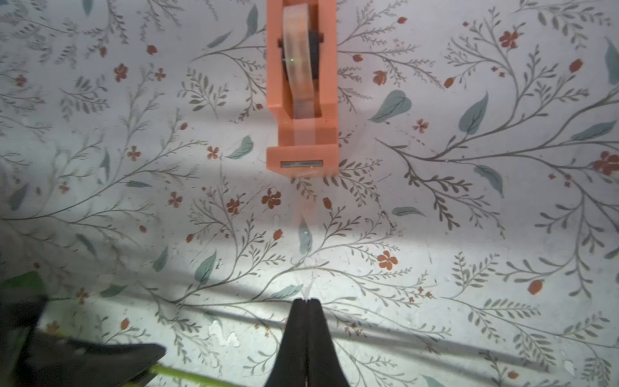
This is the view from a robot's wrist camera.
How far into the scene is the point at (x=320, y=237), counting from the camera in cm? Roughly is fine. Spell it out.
eighteen centimetres
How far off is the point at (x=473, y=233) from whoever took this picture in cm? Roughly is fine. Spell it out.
sixteen centimetres
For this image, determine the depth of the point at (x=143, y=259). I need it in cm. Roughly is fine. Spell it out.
twenty centimetres
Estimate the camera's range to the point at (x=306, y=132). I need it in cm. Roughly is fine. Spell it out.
fifteen centimetres
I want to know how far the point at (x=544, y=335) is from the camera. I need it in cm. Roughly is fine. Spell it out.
fifteen centimetres
